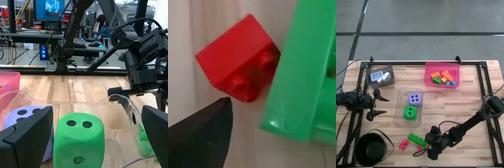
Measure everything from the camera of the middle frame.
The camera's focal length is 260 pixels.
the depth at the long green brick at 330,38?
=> 98 mm from the camera.
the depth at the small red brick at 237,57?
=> 113 mm from the camera.
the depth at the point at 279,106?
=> 97 mm from the camera.
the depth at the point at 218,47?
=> 117 mm from the camera.
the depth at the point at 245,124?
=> 142 mm from the camera.
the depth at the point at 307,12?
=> 104 mm from the camera.
